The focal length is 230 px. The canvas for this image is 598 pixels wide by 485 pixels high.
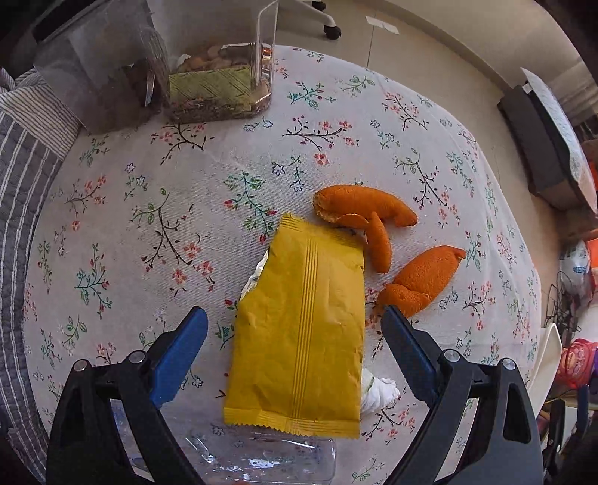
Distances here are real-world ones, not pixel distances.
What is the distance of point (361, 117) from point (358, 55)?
66.3 centimetres

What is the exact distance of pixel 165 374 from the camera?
0.065 metres

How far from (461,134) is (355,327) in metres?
0.259

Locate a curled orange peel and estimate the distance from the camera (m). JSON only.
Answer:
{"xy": [364, 211], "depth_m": 0.139}

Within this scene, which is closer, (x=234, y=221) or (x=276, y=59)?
(x=234, y=221)

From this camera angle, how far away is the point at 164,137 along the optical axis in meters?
0.149

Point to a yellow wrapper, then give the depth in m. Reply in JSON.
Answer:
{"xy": [305, 332], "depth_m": 0.111}

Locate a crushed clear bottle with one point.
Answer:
(262, 459)

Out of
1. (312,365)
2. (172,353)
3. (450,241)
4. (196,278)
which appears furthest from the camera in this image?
(450,241)

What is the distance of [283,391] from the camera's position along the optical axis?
9.9 cm

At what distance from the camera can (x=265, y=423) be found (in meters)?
0.091

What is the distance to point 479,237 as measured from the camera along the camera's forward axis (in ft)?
0.578

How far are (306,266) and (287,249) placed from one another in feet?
0.049

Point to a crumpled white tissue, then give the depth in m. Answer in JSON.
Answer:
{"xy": [378, 392], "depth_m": 0.119}

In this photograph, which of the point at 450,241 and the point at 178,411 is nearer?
the point at 178,411

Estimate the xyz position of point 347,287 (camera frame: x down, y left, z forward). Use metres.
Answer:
(0.022, -0.029, 0.124)

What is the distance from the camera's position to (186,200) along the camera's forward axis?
0.144 m

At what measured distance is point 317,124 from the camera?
167 mm

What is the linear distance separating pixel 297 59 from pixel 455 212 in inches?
8.63

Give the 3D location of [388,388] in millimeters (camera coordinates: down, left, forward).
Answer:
(98, -64, 128)

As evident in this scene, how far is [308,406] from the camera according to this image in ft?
0.319
